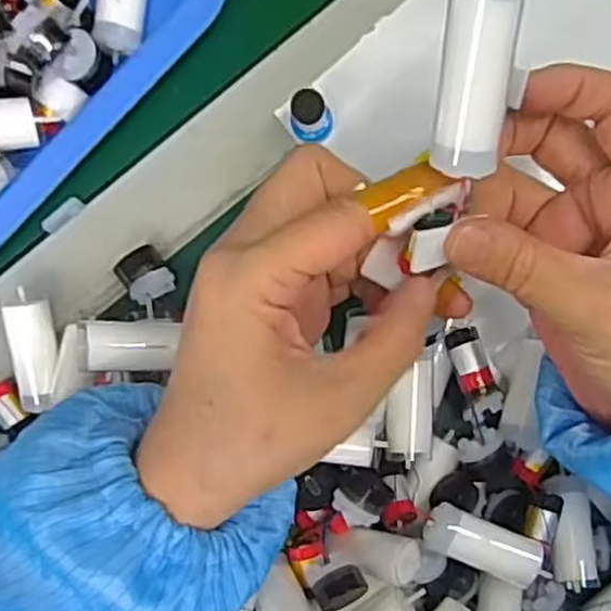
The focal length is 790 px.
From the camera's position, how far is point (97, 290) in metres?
0.386

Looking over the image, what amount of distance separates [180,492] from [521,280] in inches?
5.25

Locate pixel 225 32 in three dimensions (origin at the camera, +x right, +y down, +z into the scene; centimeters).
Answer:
(-3.4, -12.1, 39.5)

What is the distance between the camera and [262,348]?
246 mm

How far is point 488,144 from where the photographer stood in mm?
243

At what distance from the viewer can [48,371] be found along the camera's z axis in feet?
1.212

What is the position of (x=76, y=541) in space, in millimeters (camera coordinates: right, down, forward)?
(-72, 76, 252)

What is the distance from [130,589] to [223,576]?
3.4 centimetres

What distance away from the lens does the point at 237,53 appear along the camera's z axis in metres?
0.393

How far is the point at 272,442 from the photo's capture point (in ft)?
0.796

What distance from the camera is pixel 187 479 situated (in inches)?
9.95

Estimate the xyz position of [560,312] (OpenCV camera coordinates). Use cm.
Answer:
(8.7, 0.3, 26.2)

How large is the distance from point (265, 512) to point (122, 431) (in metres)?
0.060

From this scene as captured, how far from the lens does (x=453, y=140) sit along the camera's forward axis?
9.59 inches

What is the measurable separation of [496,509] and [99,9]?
0.282 metres

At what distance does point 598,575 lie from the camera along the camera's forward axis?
13.16 inches
